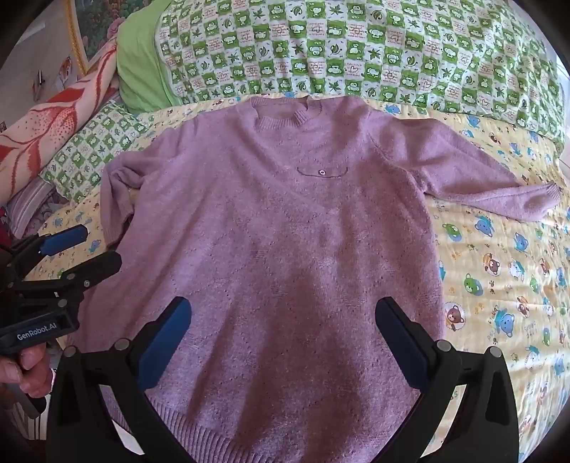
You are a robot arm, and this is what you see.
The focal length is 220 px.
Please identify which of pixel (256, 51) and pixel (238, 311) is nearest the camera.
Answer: Going with pixel (238, 311).
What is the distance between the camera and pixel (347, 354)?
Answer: I'd say 14.8 centimetres.
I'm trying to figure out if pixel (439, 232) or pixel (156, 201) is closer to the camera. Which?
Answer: Pixel (439, 232) is nearer.
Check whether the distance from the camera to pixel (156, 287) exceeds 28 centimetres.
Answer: No
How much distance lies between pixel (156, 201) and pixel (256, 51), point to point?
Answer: That's roughly 38.6 centimetres.
